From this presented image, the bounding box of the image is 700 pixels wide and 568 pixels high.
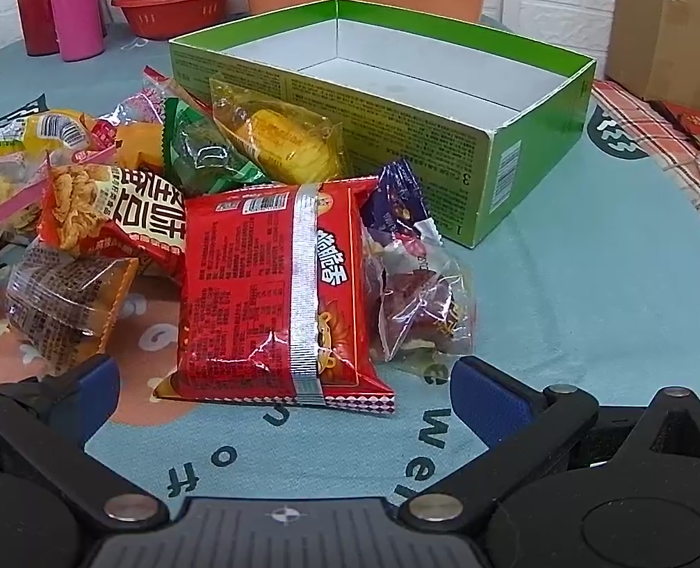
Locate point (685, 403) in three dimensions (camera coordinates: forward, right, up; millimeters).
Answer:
(81, 64, -24)

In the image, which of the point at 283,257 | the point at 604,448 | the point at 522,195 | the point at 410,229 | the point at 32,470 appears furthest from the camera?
the point at 522,195

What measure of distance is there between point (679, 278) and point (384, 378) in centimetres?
18.7

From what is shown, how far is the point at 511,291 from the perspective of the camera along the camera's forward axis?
25.1 cm

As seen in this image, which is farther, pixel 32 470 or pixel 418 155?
pixel 418 155

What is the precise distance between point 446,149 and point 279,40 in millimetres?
276

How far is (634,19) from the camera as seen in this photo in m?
0.66

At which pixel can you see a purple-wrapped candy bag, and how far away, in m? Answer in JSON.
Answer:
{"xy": [417, 287], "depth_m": 0.201}

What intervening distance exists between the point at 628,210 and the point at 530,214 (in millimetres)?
78

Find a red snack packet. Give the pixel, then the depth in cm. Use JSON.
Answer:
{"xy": [278, 280], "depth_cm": 19.9}

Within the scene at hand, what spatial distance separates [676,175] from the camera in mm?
519

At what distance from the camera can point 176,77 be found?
0.37m

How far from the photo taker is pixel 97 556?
4.7 cm

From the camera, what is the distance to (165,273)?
225 mm

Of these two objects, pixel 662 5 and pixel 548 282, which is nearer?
pixel 548 282

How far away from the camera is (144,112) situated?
0.31 metres

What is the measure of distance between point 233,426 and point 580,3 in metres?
0.86

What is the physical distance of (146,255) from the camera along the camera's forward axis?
0.21m

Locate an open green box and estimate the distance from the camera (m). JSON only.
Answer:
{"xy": [424, 128], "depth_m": 0.251}

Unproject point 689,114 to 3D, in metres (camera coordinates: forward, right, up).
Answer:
(0.646, 0.536, 0.241)
